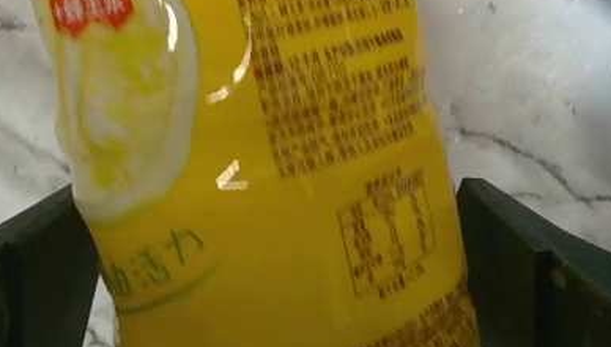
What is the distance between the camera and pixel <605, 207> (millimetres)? 168 millimetres
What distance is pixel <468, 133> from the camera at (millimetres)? 164 millimetres
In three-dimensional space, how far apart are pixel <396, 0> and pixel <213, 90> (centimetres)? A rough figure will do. 3 centimetres
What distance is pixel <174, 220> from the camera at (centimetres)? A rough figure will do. 10 centimetres
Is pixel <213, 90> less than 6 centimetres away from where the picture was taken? no
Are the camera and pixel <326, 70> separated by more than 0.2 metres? no
